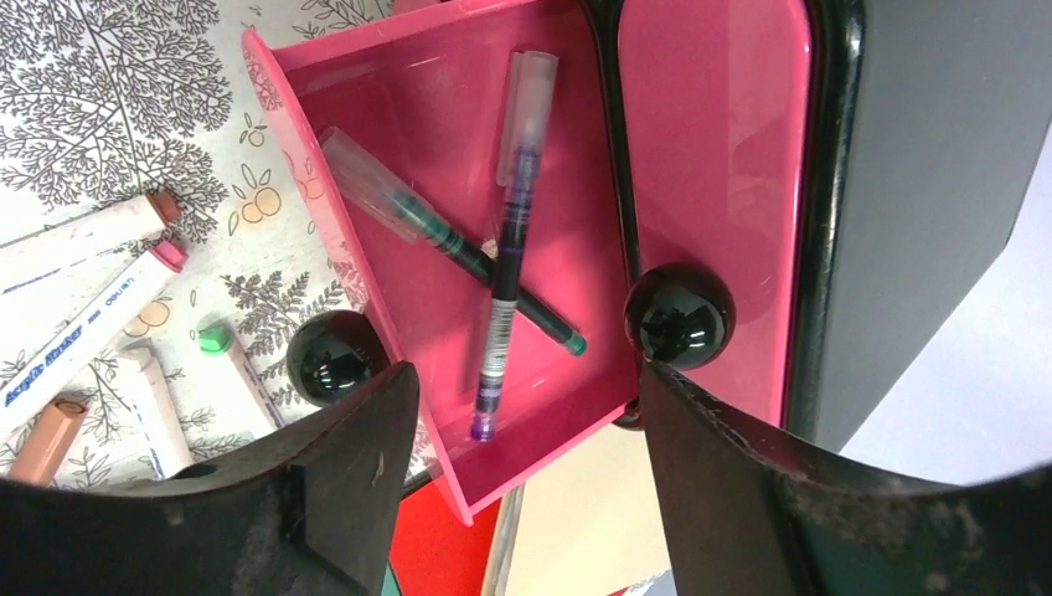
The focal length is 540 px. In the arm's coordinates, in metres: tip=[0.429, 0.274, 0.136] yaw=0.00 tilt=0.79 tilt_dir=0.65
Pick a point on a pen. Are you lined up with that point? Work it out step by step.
Pen: pixel (535, 68)
Where the gripper would land if lowered vertically: (425, 302)
Offset right in the picture ≈ 0.036 m
Offset up in the picture ≈ 0.076 m
Picture right, in the arm's axes = (cos(yaw), sin(yaw)) = (cos(0.00), sin(0.00)) = (1.000, 0.000)
Picture up, in the arm's axes = (-sin(yaw), cos(yaw)) = (0.000, 1.000)
Move = offset right × picture right + offset up × picture up = 0.036 × (1.000, 0.000) + 0.076 × (0.000, 1.000) = (0.036, 0.076) m
New position = tip + move = (0.429, 0.274) + (0.036, 0.076) = (0.465, 0.350) m
Distance to move = √(0.036² + 0.076²) = 0.084 m
Lined up (within 0.02 m)? 0.084 ≥ 0.02, so no
